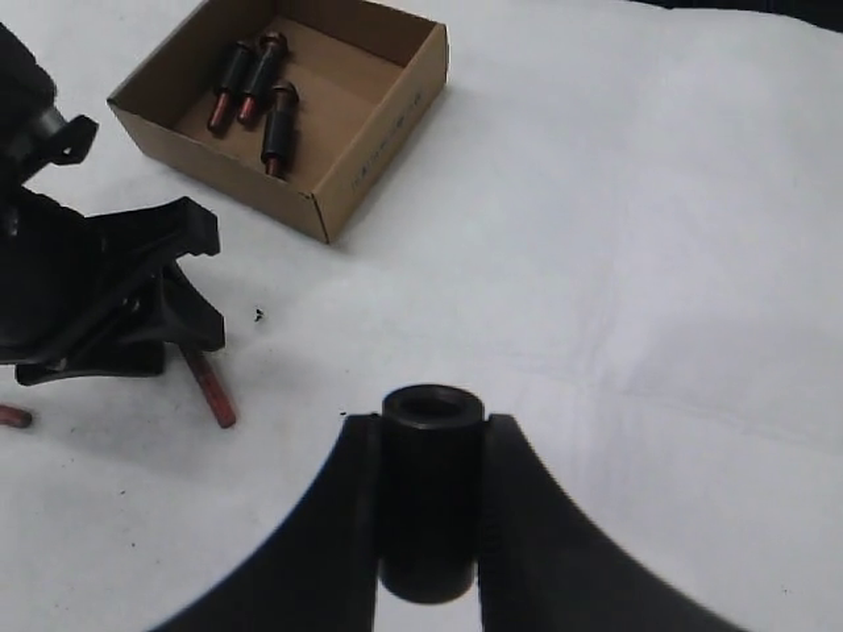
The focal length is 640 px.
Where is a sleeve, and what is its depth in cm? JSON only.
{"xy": [431, 512], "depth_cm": 10.5}
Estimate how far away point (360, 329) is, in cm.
38.0
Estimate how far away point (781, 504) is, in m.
0.335
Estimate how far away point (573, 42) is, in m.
0.475
